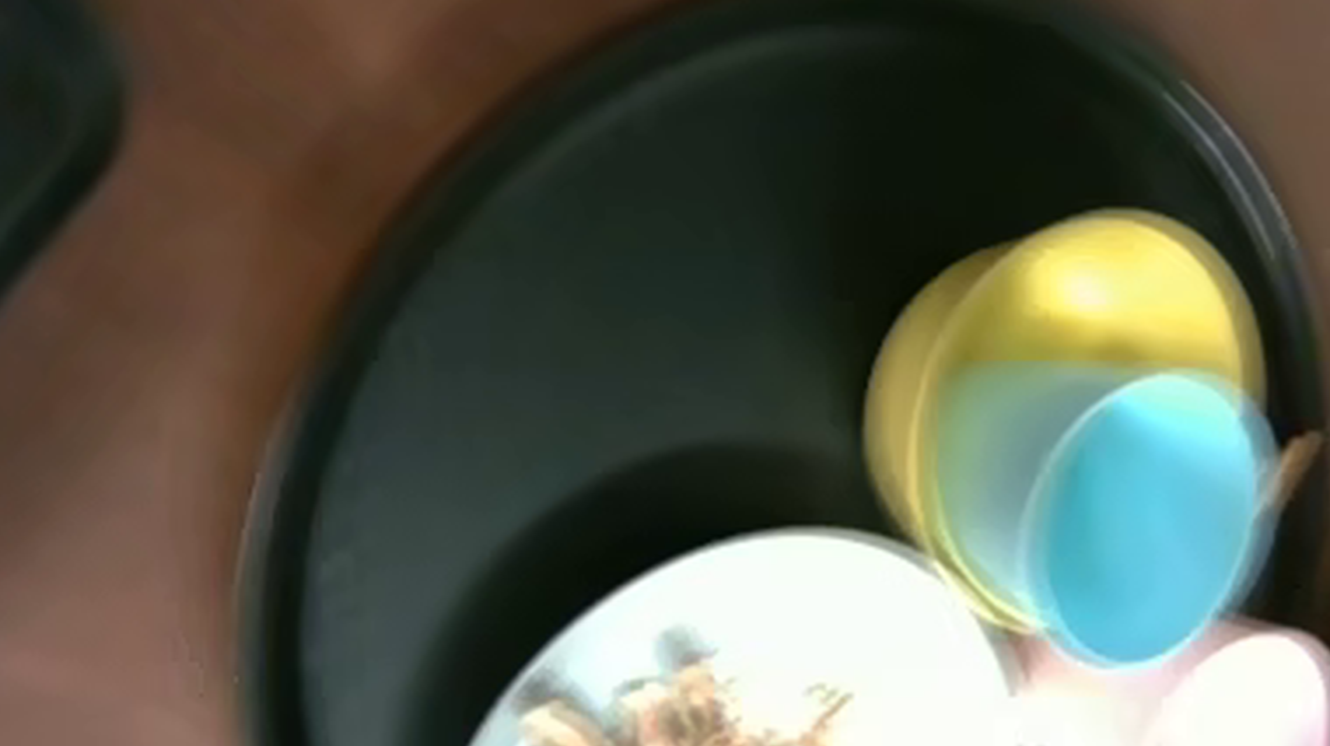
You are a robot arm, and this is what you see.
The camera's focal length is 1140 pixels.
Report the depth value at the blue cup @ (1100,464). I need it in millimetres. Answer in a sentence.
=> I'd say 303 mm.
Any idea how wide the blue cup @ (1100,464) is (millimetres)? Tell me briefly.
=> Approximately 87 mm.
distance camera the shallow black tray @ (582,401)
I need it in millimetres. Answer in a sentence.
=> The shallow black tray @ (582,401) sits about 300 mm away.
